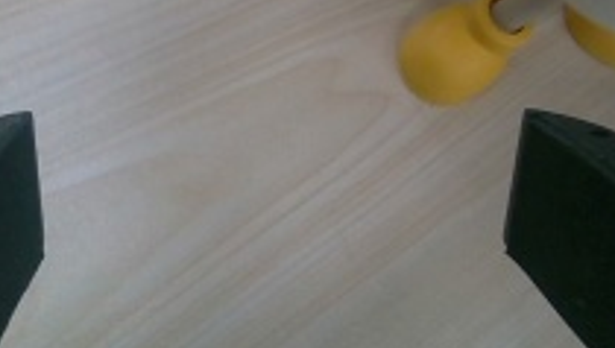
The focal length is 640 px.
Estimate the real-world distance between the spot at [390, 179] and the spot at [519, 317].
6.5 centimeters.
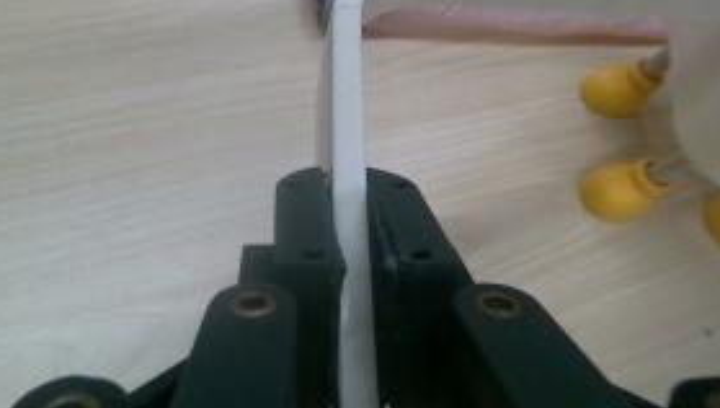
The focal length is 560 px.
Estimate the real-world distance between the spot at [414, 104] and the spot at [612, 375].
19.0 centimeters.
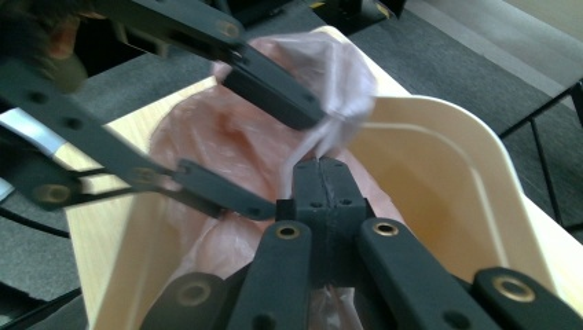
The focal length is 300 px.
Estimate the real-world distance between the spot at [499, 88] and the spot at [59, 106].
169.1 centimeters.
